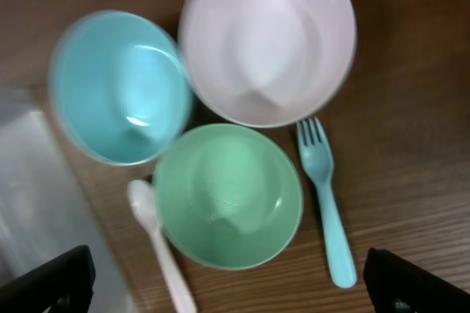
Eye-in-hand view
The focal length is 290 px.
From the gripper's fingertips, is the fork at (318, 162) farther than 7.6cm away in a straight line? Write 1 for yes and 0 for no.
1

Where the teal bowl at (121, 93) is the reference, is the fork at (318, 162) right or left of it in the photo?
right

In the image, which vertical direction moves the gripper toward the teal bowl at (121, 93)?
up

